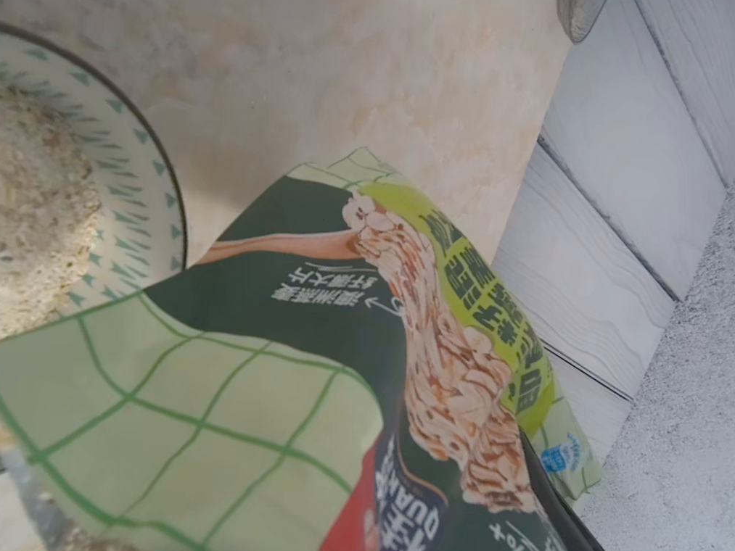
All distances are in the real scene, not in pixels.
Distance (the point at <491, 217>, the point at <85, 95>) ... 47.8 centimeters
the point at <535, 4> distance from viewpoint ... 46.2 centimeters
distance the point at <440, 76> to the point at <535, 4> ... 15.7 centimeters
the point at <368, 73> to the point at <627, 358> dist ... 48.8 centimeters
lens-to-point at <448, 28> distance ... 36.4 centimeters
